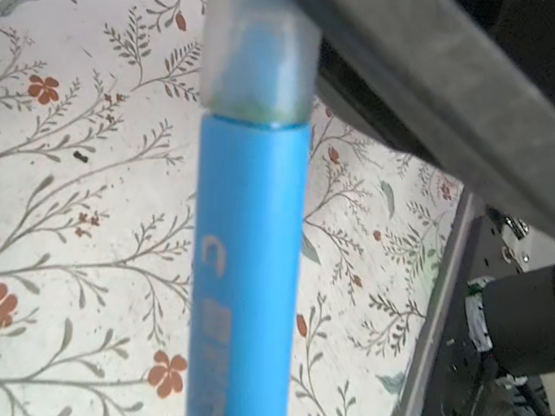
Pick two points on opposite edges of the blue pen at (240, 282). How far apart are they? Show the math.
Physical size ≈ 1.3 cm
Edges: (193, 280), (298, 286)
Size in the image = √((298 − 193)² + (286 − 280)²) = 105 px
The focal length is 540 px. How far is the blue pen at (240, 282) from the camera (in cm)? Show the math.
Depth = focal length × physical size ÷ size in the image = 540 × 1.3 ÷ 105 = 6.7 cm
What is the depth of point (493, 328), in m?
0.371
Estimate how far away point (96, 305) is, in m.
0.216
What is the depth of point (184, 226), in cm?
25.9
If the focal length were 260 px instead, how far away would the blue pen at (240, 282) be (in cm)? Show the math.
Depth = focal length × physical size ÷ size in the image = 260 × 1.3 ÷ 105 = 3.2 cm
